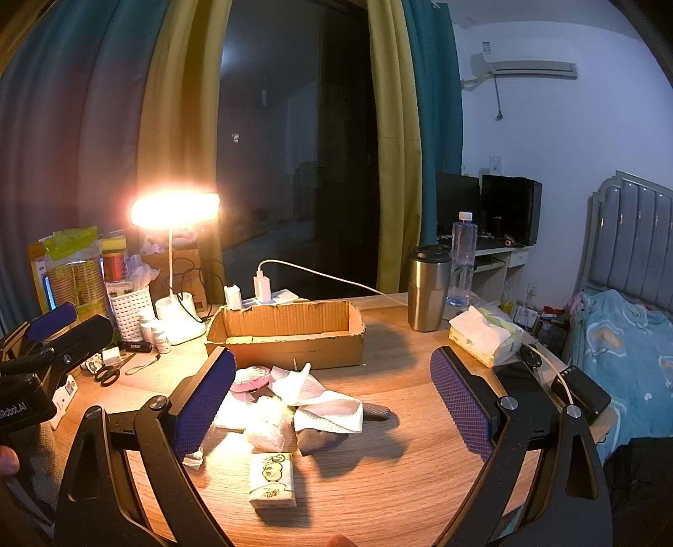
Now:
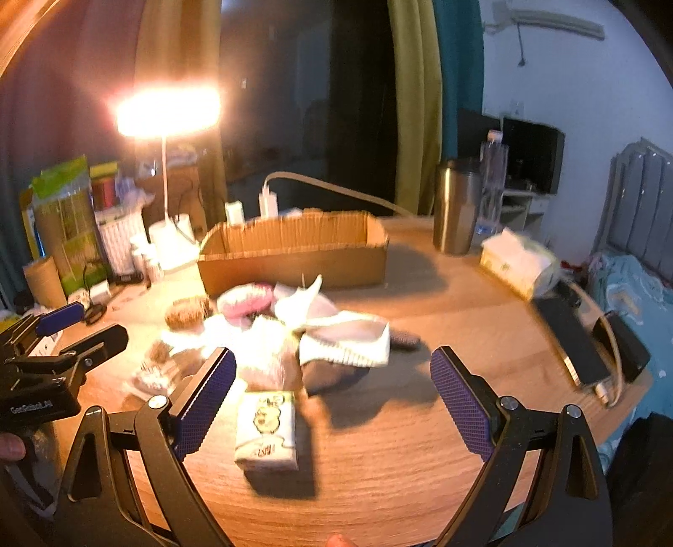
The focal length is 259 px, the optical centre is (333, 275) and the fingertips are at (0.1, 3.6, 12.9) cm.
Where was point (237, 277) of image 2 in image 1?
[240, 360]
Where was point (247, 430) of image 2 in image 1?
[257, 480]
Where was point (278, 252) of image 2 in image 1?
[273, 340]
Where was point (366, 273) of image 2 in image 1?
[347, 357]
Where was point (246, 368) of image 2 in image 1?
[253, 435]
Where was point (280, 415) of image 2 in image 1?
[282, 468]
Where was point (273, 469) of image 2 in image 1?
[277, 506]
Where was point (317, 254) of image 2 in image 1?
[306, 343]
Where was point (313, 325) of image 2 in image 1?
[304, 404]
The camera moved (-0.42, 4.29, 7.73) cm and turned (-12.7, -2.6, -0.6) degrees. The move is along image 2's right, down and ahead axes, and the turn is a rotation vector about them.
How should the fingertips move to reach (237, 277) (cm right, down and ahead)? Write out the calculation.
Same point in image 1: (240, 360)
Lens distortion: too large to triangulate
Depth by eye ~ 33.0 cm
Right of the camera ~ -12.8 cm
Down from the camera ~ 0.2 cm
From the fingertips = (right, down, depth) - fingertips = (-12.8, 0.2, 33.0) - (0.1, 3.6, 12.9) = (-12.9, -3.4, 20.1) cm
Is that point where the fingertips would close? no
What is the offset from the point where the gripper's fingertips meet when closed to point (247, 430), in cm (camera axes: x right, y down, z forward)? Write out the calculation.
Same point in image 1: (257, 480)
Lens distortion: too large to triangulate
Depth by eye ~ 16.4 cm
Right of the camera ~ -6.5 cm
Down from the camera ~ 11.9 cm
From the fingertips = (right, down, depth) - fingertips = (-6.5, 11.9, 16.4) - (0.1, 3.6, 12.9) = (-6.6, 8.3, 3.5) cm
Is that point where the fingertips would close? no
